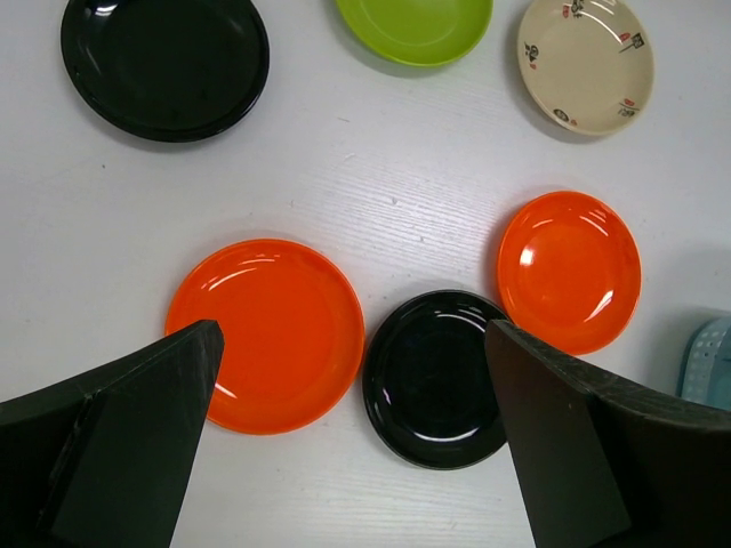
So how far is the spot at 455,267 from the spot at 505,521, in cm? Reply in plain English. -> Roughly 23.1 cm.
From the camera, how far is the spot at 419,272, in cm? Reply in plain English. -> Close to 39.2 cm.
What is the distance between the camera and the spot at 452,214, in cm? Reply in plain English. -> Approximately 40.2 cm.
